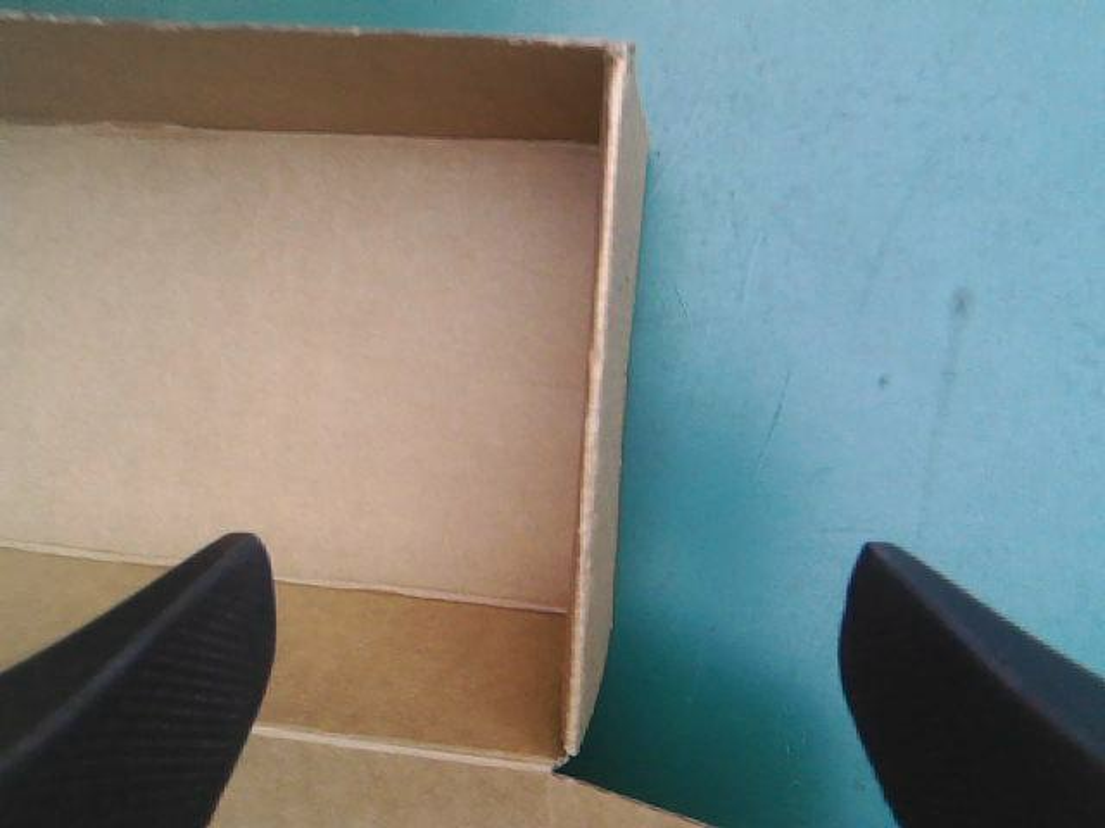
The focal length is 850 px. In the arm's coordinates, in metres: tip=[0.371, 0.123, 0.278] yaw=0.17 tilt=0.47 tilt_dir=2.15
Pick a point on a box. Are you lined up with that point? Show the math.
Box: pixel (320, 268)
Spot straight below the gripper: (654, 498)
Offset right in the image ≈ -0.131 m
Offset up in the image ≈ 0.084 m
Image right, in the arm's axes = (cos(yaw), sin(yaw)) = (cos(0.17), sin(0.17)) = (0.986, 0.169)
Image up, in the arm's axes = (-sin(yaw), cos(yaw)) = (-0.169, 0.986)
Move = offset right × image right + offset up × image up = -0.131 × (0.986, 0.169) + 0.084 × (-0.169, 0.986) = (-0.143, 0.061) m
New position = tip + move = (0.371, 0.123) + (-0.143, 0.061) = (0.228, 0.184) m
Length of the move = √((-0.143)² + 0.061²) = 0.155 m
Lined up (within 0.02 m)? 0.155 ≥ 0.02, so no
